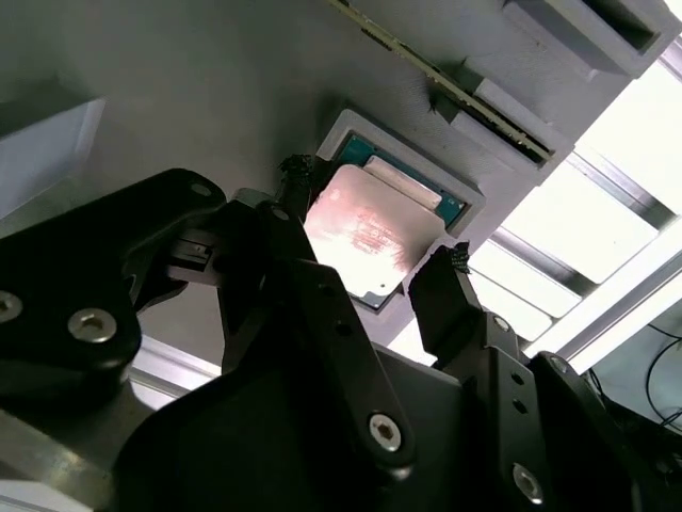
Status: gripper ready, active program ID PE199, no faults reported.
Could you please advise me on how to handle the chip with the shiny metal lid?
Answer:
Please hold it gently by its edges and avoid touching its contacts.
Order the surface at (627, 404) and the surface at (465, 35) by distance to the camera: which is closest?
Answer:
the surface at (465, 35)
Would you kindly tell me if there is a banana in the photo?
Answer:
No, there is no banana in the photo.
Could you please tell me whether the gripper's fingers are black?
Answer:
Yes, the gripper's fingers are black.
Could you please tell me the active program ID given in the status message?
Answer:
PE199
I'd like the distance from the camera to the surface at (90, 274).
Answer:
0.070m
